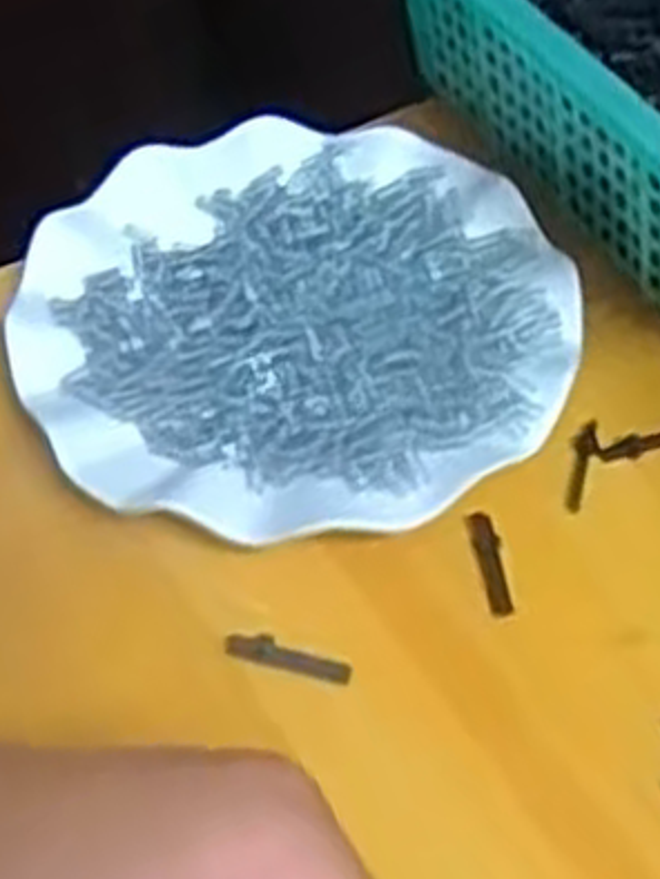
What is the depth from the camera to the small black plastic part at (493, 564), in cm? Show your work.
Edge pixels: (479, 511), (501, 619)
True span parallel to the image plane: about 3.3 cm
Apparent span = sqrt((501 - 479)^2 + (619 - 511)^2) = 110 px
Focal length: about 1560 px
Distance from the camera = focal length * true span / apparent span = 1560 * 3.3 / 110 = 46.8 cm
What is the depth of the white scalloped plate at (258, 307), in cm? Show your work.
Edge pixels: (3, 333), (585, 333)
True span parallel to the image plane: about 19.6 cm
Apparent span = 585 - 3 = 582 px
Distance from the camera = focal length * true span / apparent span = 1560 * 19.6 / 582 = 52.5 cm
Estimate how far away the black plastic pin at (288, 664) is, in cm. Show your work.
Edge pixels: (224, 640), (352, 674)
True span parallel to the image plane: about 3.8 cm
Apparent span = sqrt((352 - 224)^2 + (674 - 640)^2) = 132 px
Distance from the camera = focal length * true span / apparent span = 1560 * 3.8 / 132 = 44.9 cm
